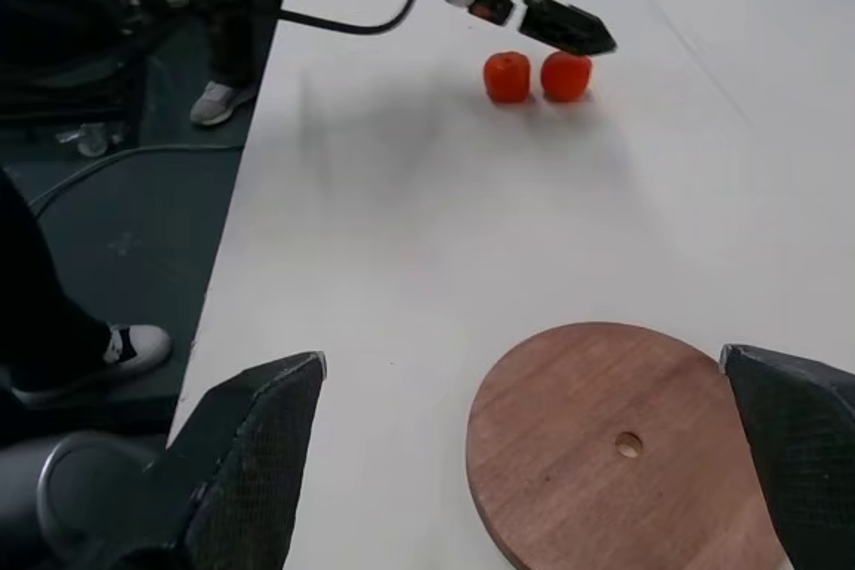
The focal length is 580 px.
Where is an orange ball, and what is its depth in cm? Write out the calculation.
Pixel: (567, 71)
Edges: (540, 76), (589, 76)
Size in the image = 589 - 540 = 49 px
True size: about 3.7 cm
Depth = focal length * true size / size in the image = 580 * 3.7 / 49 = 43.8 cm
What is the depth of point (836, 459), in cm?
7.2
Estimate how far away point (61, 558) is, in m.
0.33
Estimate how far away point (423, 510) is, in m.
0.24
